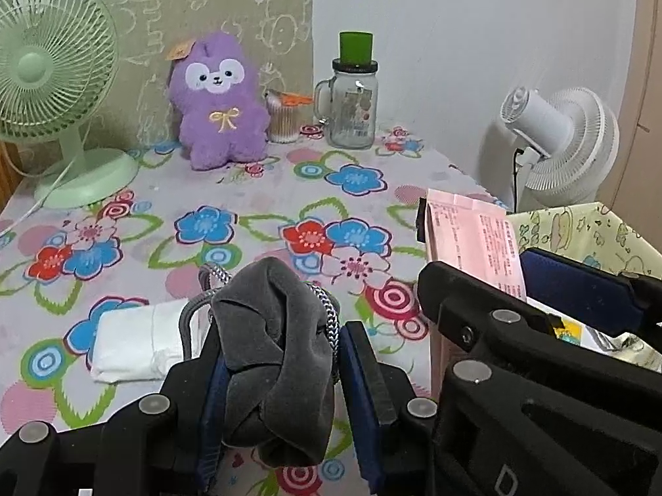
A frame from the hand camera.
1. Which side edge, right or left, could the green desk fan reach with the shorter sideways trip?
Left.
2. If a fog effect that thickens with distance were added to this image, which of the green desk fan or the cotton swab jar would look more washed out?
The cotton swab jar.
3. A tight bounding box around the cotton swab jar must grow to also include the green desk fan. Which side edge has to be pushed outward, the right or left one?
Left.
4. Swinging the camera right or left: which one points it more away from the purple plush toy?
Right.
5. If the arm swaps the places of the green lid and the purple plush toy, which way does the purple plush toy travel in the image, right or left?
Right.
